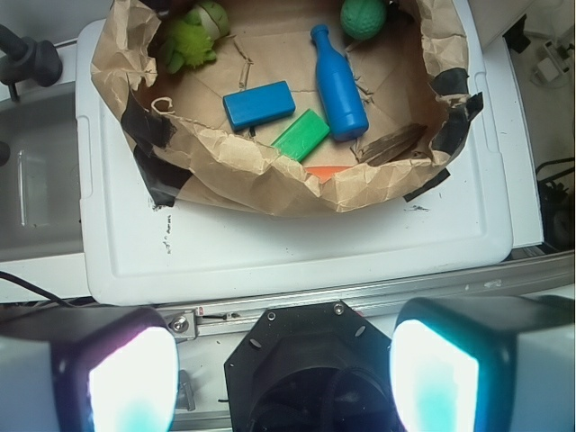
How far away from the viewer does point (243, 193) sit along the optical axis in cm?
18.6

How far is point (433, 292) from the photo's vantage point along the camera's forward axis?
26.7 centimetres

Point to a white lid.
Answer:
(298, 248)

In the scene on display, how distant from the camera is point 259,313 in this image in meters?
0.266

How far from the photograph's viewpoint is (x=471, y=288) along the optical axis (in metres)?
0.268

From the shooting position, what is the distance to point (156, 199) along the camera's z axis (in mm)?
269

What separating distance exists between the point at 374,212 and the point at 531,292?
0.581 feet

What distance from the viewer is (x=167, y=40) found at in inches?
9.82

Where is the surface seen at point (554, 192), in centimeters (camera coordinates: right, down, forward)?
(28.8, -2.9, 27.6)

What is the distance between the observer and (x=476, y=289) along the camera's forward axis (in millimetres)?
268

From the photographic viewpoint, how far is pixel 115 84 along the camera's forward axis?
0.177 m

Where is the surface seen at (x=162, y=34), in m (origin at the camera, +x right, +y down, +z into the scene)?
(-0.096, -0.161, 0.246)
